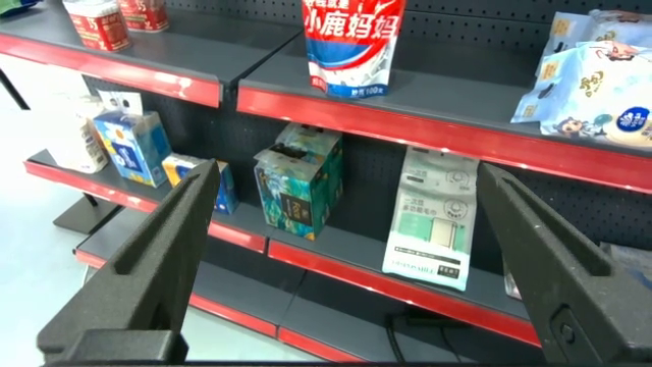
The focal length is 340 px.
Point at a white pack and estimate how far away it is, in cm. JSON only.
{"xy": [433, 208], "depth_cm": 71.6}
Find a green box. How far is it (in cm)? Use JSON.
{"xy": [296, 175], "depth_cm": 65.7}
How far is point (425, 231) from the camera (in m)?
0.702
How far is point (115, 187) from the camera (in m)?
0.855
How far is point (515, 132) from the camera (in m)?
0.421
